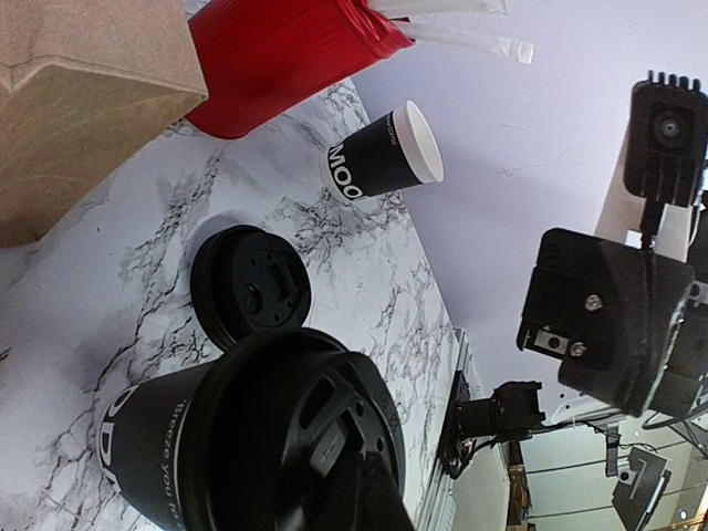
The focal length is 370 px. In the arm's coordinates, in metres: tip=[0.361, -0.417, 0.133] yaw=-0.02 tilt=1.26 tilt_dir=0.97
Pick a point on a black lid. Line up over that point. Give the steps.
Black lid: pixel (249, 287)
Spot straight below the gripper: (142, 444)
Gap right in the picture ≈ 0.042 m
Gap up in the picture ≈ 0.100 m
Picture right, in the arm's axes = (cos(yaw), sin(yaw)) = (cos(-0.02), sin(-0.02)) = (1.000, -0.020)
Picture up, in the arm's axes = (-sin(yaw), cos(yaw)) = (0.020, 1.000)
Move = gap right · picture right + gap up · picture up = 0.042 · (1.000, -0.020) + 0.100 · (0.020, 1.000) = (0.044, 0.099) m
New position = tip + move = (0.361, -0.417) + (0.044, 0.099) = (0.405, -0.318) m
Length of the move = √(0.044² + 0.099²) = 0.108 m
Lined up to begin with (within 0.02 m)? 0.108 ≥ 0.02, so no
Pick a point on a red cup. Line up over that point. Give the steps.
Red cup: pixel (269, 52)
Spot straight below the gripper: (142, 444)
Gap right in the picture ≈ -0.028 m (as if seen from straight overhead; perspective puts the point's pixel right of the landing spot)
Gap up in the picture ≈ 0.208 m
Picture right, in the arm's axes = (cos(yaw), sin(yaw)) = (cos(-0.02), sin(-0.02)) = (1.000, -0.020)
Picture up, in the arm's axes = (-sin(yaw), cos(yaw)) = (0.020, 1.000)
Move = gap right · picture right + gap up · picture up = -0.028 · (1.000, -0.020) + 0.208 · (0.020, 1.000) = (-0.024, 0.209) m
New position = tip + move = (0.361, -0.417) + (-0.024, 0.209) = (0.337, -0.208) m
Length of the move = √((-0.024)² + 0.209²) = 0.210 m
Lined up to begin with (within 0.02 m)? 0.210 ≥ 0.02, so no
